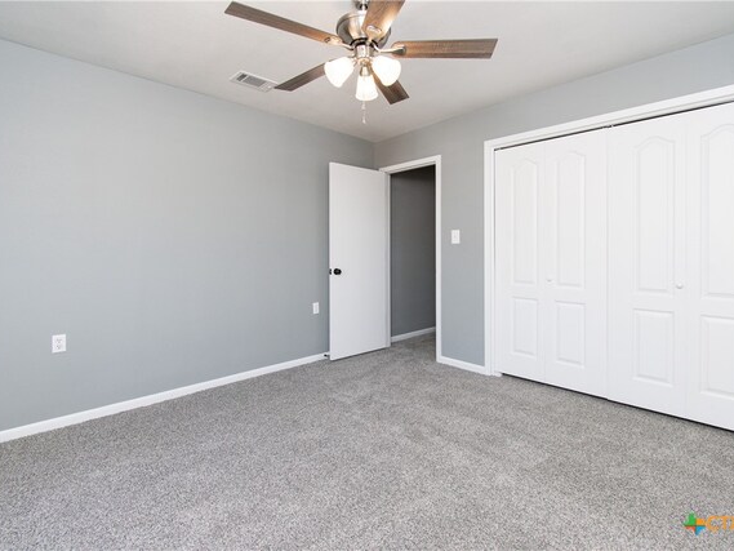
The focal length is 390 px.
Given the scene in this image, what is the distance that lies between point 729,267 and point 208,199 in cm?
362

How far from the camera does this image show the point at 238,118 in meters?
3.39

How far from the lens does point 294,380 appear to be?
3415 millimetres

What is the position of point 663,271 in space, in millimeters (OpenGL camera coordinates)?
(1944, 26, -2494)

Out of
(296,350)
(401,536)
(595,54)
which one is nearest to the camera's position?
(401,536)

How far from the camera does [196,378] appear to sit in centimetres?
320

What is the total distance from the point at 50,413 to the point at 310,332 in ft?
6.65

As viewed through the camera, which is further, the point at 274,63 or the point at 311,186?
the point at 311,186

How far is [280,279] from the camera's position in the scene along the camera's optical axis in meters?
3.72

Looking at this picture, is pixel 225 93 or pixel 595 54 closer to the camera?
pixel 595 54

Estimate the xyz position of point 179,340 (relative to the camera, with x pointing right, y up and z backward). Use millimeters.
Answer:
(-1454, -502, -3109)

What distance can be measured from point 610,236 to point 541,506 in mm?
1921

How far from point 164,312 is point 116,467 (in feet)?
3.99

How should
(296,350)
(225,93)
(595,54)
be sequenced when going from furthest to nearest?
(296,350), (225,93), (595,54)

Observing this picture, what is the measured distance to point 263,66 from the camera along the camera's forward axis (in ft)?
8.85

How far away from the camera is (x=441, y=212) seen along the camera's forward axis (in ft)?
12.3

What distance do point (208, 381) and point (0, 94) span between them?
2281 mm

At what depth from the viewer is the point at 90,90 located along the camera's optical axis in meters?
2.67

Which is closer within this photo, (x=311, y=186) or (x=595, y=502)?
(x=595, y=502)

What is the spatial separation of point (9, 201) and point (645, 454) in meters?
3.90

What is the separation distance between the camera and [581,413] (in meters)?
2.60

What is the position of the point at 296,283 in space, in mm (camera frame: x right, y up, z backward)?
(-683, -74, -3832)

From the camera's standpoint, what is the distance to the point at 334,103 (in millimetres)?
3341
